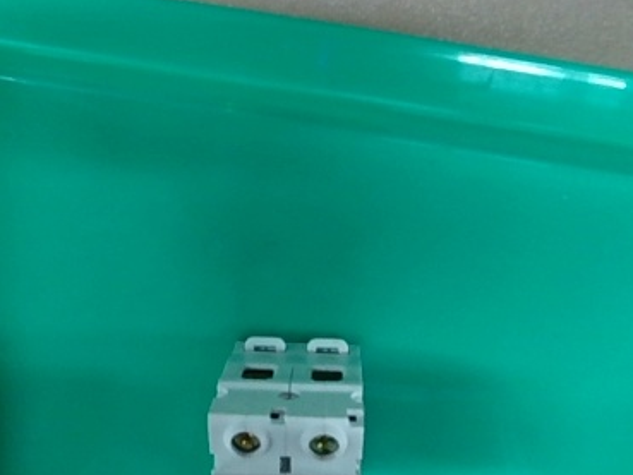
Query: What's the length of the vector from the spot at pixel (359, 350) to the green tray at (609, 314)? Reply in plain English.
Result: 6.9 centimetres
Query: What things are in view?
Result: A green tray, a pale grey electrical part that looks like a circuit breaker, and a bit of grey surface beyond the tray.
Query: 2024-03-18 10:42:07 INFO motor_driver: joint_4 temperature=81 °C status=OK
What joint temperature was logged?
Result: 81 °C
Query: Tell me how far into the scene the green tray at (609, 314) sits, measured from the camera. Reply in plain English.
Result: Estimated at 18.0 centimetres.
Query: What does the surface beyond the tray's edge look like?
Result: It is greyish with a fine, speckled texture.
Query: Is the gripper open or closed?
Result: I can't tell, because no gripper fingers are clearly visible in the photo.
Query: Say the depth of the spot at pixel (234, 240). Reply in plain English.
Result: It's roughly 17.8 centimetres from the lens.
